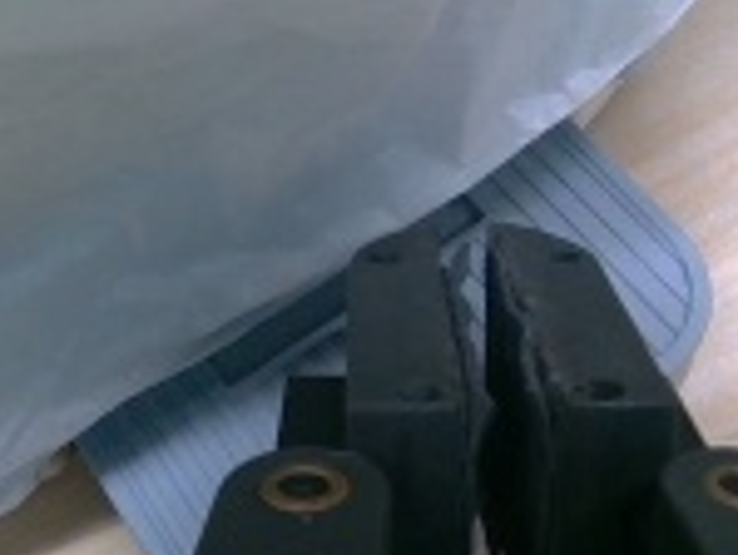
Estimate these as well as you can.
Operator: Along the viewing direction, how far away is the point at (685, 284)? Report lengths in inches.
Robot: Approximately 4.7 in
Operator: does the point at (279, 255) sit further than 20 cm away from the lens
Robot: No
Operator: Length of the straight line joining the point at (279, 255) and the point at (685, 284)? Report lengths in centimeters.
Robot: Approximately 4.8 cm
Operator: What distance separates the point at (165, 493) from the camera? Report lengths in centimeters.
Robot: Approximately 9.9 cm
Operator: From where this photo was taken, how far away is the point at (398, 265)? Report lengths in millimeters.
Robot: Approximately 95 mm
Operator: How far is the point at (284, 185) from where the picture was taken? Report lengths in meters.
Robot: Approximately 0.091 m
